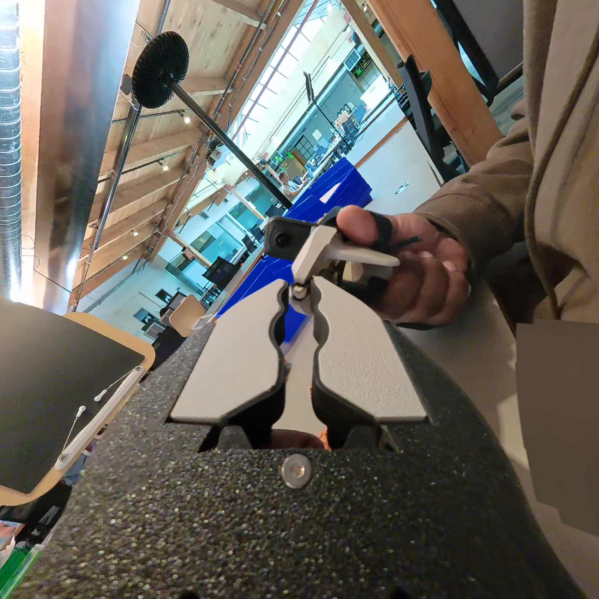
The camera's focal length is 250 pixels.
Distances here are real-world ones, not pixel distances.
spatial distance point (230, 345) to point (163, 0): 4.6 m
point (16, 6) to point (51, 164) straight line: 1.5 m
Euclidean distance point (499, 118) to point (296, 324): 2.8 m
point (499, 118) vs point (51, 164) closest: Point (499, 118)
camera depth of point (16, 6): 1.3 m
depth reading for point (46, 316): 0.6 m
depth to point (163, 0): 2.8 m
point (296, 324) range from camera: 0.5 m
